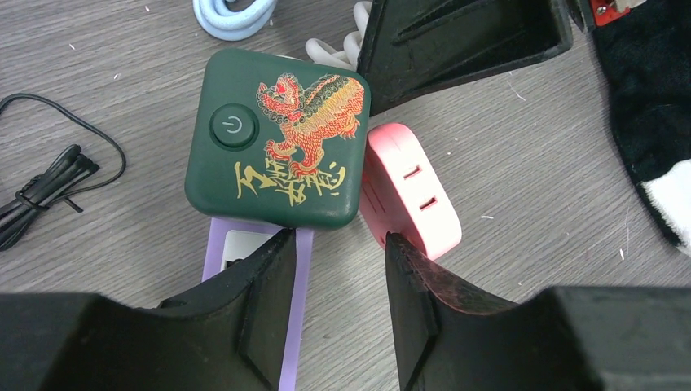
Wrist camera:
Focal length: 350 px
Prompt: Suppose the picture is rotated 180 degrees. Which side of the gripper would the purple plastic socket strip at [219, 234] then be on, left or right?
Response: Right.

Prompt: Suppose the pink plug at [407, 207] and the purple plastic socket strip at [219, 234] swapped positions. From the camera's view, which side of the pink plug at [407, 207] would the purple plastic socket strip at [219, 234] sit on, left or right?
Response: Right.

